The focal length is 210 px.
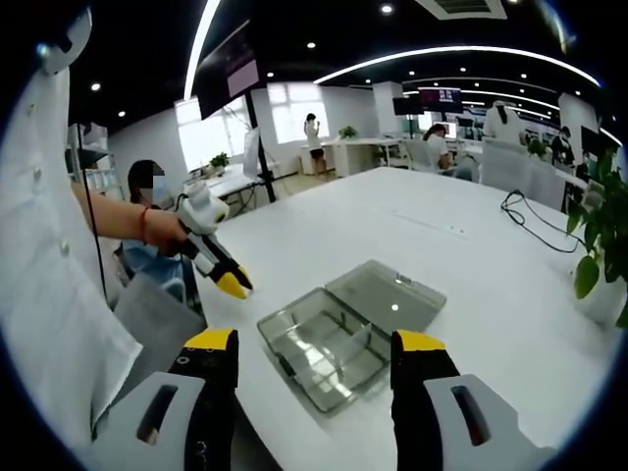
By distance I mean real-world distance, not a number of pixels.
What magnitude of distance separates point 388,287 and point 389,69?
5936 millimetres

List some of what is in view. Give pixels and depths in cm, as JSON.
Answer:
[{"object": "box", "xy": [343, 335], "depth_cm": 27.9}]

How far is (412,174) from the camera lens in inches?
40.07

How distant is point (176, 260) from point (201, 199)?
2.763 feet

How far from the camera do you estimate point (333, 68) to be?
400.9 cm

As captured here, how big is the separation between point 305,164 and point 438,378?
16.556ft

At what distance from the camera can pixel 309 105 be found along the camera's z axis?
4798mm

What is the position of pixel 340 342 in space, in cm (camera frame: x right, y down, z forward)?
(3.6, 14.6, 26.7)

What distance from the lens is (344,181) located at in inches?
41.11

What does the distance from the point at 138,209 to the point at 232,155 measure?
487.2 cm

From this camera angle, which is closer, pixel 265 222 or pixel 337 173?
pixel 265 222

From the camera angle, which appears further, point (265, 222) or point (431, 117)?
point (431, 117)

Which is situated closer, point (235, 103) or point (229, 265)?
point (229, 265)

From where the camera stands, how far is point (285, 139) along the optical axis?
4.80 metres

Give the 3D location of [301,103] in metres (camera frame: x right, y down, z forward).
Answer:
(-0.339, -3.657, 4.694)

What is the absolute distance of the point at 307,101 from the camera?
15.548 ft

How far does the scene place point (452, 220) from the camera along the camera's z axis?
509 millimetres

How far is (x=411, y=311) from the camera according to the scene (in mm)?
262
